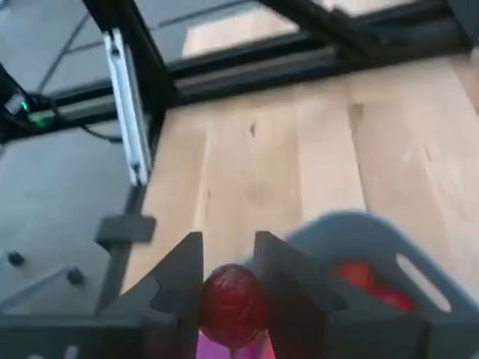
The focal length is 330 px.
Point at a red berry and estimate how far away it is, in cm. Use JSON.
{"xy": [234, 304], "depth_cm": 8.6}
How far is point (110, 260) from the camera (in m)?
0.302
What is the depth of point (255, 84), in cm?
36.4
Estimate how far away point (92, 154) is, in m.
1.696
